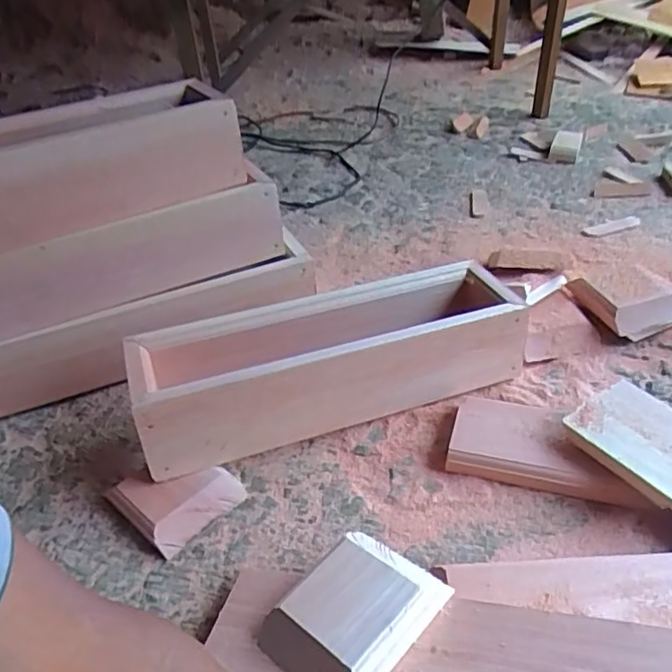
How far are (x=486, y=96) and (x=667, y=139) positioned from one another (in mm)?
495

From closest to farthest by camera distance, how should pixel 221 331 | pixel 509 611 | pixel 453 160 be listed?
pixel 509 611 → pixel 221 331 → pixel 453 160

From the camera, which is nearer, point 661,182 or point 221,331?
point 221,331

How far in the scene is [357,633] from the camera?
1.552 ft

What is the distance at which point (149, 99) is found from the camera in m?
0.811

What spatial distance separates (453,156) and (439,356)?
82.1 cm

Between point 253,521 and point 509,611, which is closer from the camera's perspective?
point 509,611

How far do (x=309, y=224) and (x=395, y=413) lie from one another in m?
0.557

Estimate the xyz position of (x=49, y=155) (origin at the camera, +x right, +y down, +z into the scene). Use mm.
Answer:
(-327, -206, 702)

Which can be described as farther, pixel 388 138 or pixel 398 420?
pixel 388 138

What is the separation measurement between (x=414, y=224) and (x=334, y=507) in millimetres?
656

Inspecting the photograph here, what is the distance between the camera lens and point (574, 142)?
1358 millimetres

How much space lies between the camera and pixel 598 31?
191.4 centimetres

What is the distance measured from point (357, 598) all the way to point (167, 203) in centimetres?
52.1

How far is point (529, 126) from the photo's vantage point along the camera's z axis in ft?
5.025

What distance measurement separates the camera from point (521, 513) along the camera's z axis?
2.115ft

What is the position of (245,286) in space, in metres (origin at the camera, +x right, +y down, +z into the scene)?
(-0.127, -0.070, 0.863)

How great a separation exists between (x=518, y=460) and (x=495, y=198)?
28.12 inches

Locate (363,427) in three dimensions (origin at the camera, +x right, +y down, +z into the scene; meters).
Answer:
(0.034, 0.115, 0.752)

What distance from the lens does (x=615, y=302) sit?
2.716 feet

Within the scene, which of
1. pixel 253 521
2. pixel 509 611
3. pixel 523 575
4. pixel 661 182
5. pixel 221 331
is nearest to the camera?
pixel 509 611

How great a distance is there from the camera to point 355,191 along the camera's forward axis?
1306 mm

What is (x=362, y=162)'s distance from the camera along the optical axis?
1.406 m
